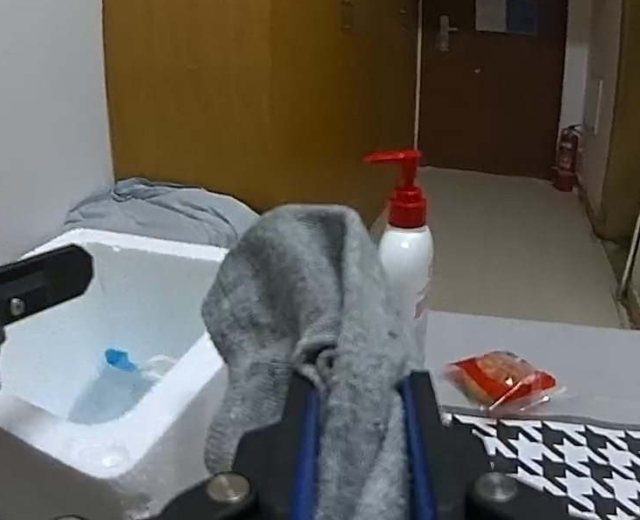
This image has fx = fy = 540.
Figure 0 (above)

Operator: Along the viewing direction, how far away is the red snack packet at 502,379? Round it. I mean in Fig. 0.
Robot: Around 0.4 m
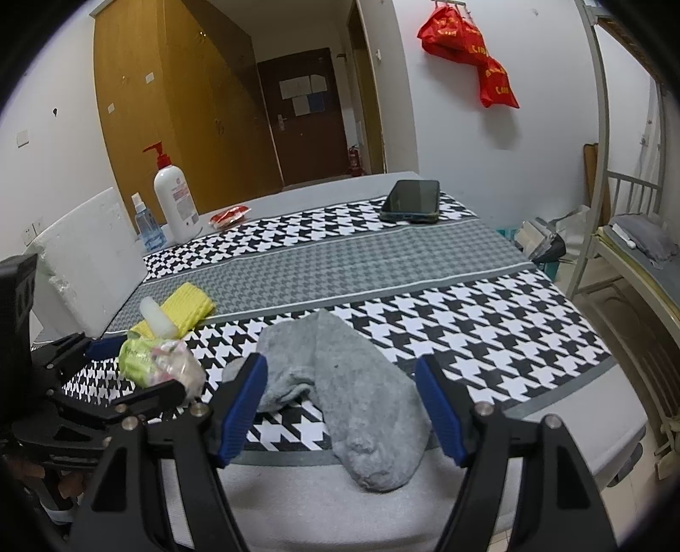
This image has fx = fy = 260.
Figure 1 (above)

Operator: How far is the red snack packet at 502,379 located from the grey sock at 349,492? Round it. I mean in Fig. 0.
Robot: Around 0.3 m
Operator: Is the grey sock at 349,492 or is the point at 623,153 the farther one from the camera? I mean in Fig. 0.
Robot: The point at 623,153
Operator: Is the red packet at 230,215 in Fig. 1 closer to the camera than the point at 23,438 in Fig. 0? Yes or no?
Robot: No
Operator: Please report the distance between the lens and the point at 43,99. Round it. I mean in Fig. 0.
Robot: Around 1.3 m
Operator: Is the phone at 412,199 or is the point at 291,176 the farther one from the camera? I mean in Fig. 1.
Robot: The point at 291,176
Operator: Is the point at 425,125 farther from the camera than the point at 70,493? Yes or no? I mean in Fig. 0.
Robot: Yes
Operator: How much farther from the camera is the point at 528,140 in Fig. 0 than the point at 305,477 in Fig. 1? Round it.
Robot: 3.5 m
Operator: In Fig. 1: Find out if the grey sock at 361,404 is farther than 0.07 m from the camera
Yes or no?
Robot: Yes
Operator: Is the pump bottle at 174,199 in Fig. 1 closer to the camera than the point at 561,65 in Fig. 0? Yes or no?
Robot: Yes
